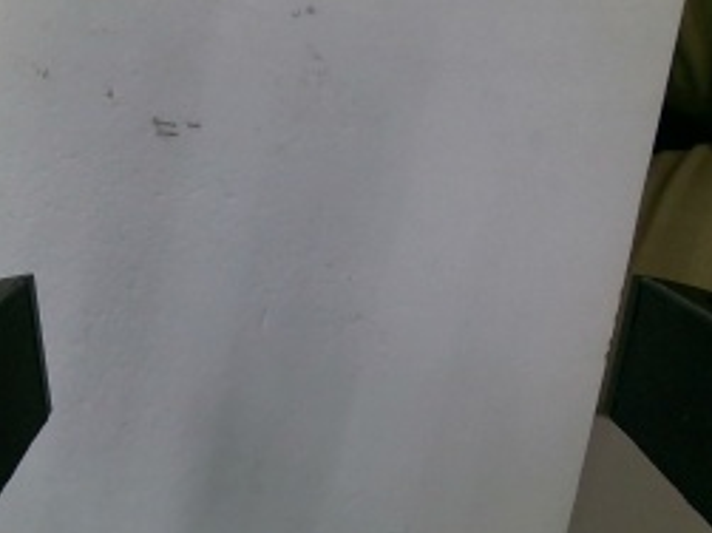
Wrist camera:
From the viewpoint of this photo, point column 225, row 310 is 20.7 centimeters away.
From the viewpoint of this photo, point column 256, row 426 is 21.2 centimeters away.
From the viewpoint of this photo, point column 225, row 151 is 20.2 centimeters away.
